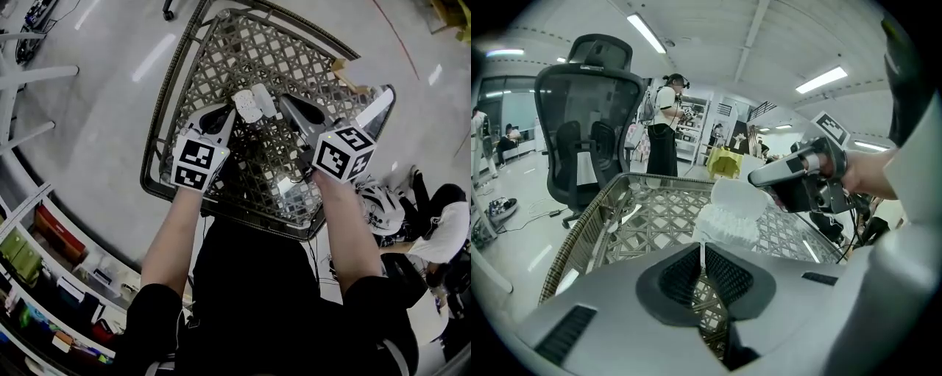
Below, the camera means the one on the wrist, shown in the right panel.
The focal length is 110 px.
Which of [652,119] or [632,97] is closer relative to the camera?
[632,97]

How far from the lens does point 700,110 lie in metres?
2.640

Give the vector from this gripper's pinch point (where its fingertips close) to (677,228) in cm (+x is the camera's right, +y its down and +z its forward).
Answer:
(-5.6, 2.3, 9.0)

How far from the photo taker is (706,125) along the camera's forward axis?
3.084m

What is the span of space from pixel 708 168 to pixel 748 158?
1.701 meters

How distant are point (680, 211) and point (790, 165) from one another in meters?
0.223

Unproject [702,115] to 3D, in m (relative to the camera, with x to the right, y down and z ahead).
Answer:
(-0.007, -1.919, 2.635)

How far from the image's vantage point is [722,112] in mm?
4344

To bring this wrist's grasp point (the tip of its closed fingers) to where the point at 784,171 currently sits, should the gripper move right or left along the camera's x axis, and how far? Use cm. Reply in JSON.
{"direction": "right", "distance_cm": 10.2}

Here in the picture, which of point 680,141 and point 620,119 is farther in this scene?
point 680,141

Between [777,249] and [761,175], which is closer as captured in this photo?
[761,175]

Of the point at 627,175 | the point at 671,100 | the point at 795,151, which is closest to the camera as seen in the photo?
the point at 795,151

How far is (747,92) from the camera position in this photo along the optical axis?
2.571m

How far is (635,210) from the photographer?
20.6 cm

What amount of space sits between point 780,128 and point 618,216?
236.16 inches

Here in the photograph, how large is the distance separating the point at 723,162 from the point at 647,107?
4.956ft

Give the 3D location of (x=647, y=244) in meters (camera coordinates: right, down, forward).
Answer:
(-0.085, 0.088, 0.150)

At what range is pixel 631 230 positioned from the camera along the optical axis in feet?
0.530

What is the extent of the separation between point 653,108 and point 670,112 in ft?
0.646

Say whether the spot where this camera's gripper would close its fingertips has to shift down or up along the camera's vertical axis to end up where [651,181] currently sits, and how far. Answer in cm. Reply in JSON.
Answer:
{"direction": "up", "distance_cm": 7.2}

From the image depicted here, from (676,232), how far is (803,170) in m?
0.221

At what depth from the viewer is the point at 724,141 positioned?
189.45 inches

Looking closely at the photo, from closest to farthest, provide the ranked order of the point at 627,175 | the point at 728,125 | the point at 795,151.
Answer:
the point at 795,151, the point at 627,175, the point at 728,125

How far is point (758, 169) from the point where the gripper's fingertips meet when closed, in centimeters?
11.6

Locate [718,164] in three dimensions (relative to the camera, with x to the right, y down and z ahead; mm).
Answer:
(286, -435, 2053)

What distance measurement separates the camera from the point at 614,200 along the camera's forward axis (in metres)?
0.207

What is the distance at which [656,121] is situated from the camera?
1043 millimetres
